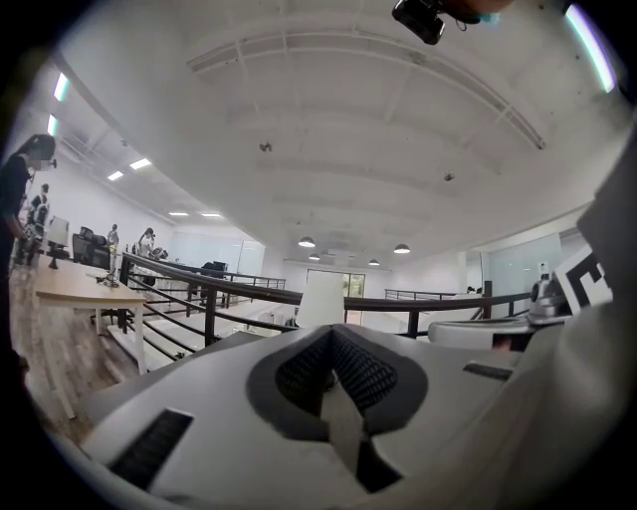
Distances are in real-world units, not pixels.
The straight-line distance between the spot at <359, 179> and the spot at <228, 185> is 8.9 ft.
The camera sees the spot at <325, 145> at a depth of 7.7 ft.
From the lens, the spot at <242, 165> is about 8.3 ft away.
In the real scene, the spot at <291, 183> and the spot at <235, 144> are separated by 5.1 ft, point to point.
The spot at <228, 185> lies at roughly 7.9 ft from the camera.
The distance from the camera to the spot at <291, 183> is 11.4 ft.
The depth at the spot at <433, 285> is 14.4 ft.
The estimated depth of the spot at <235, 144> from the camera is 7.0 ft.
